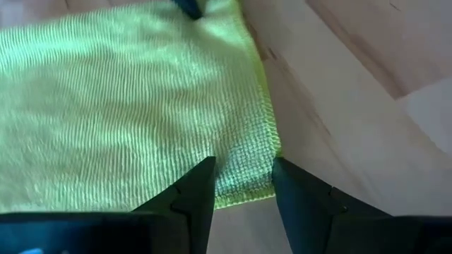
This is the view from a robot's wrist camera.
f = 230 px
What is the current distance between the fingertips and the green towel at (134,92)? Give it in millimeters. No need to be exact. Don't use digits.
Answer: eighty-two millimetres
